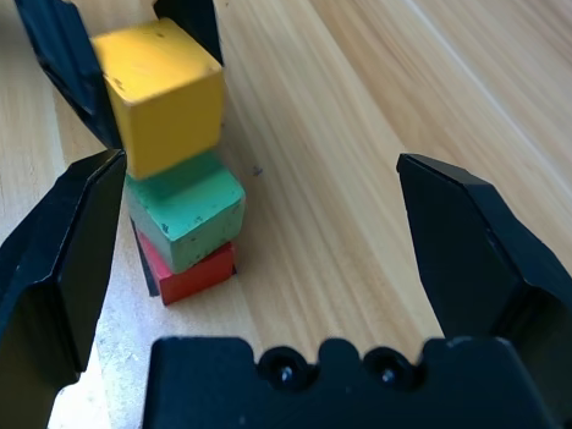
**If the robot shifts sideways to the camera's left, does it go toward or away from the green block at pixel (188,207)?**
toward

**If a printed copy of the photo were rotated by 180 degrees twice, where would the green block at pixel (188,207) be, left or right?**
left

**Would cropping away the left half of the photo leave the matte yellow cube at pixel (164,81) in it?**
no

